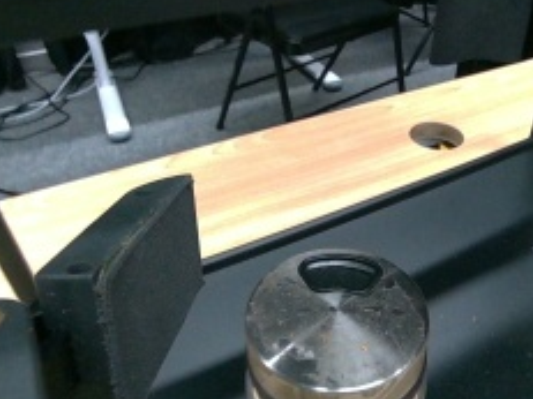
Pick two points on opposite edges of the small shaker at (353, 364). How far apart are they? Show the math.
Real span ~ 4.9 cm
Opposite edges: (248, 364), (425, 364)
Apparent span = 425 - 248 = 177 px
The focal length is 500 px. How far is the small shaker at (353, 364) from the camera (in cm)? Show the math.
Depth = focal length * real span / apparent span = 500 * 4.9 / 177 = 13.8 cm
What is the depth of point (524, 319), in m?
0.28
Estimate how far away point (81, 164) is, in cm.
149.6
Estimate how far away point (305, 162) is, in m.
0.42
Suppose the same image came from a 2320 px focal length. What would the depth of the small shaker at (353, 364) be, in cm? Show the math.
Depth = focal length * real span / apparent span = 2320 * 4.9 / 177 = 64.2 cm
